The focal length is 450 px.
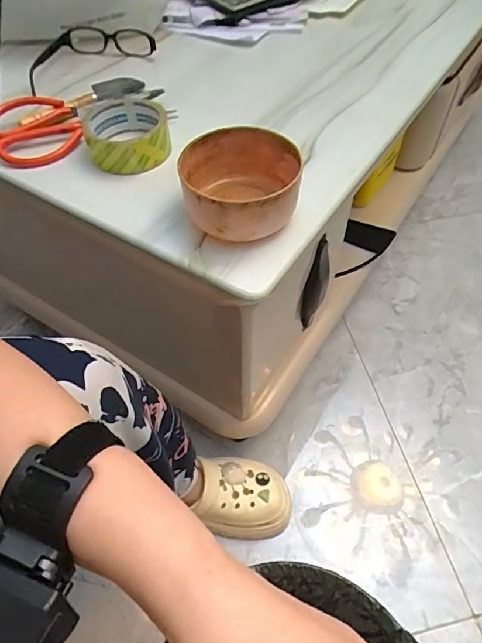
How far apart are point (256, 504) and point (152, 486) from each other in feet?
1.67

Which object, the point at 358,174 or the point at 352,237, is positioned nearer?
the point at 358,174

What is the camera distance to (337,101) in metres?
0.55

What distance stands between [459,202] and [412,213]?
0.508 ft

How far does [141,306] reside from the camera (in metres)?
1.03

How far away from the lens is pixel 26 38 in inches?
25.35

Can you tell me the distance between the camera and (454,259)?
1.08 metres

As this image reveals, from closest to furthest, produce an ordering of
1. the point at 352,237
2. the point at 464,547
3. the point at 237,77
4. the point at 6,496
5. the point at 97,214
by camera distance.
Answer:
1. the point at 6,496
2. the point at 97,214
3. the point at 237,77
4. the point at 464,547
5. the point at 352,237

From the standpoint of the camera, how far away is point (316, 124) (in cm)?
53.4

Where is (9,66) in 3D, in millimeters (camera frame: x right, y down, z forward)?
(-341, -375, 660)

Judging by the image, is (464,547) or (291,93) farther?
(464,547)

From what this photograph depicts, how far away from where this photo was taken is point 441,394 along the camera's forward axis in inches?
34.21

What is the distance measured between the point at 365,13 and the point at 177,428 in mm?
688

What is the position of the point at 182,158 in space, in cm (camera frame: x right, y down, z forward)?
(-5.5, -15.4, 42.4)

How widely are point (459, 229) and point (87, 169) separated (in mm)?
969

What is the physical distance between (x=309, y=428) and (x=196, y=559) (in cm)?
66.0

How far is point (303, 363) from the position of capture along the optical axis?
0.76 metres

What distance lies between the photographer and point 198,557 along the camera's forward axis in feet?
0.65

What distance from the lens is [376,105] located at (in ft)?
1.80

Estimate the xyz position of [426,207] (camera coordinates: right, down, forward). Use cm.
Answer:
(48.0, -29.5, 116.3)

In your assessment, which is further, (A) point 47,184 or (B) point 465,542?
(B) point 465,542

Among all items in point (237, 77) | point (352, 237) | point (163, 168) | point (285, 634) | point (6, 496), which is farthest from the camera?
point (352, 237)

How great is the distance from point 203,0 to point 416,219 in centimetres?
72.3
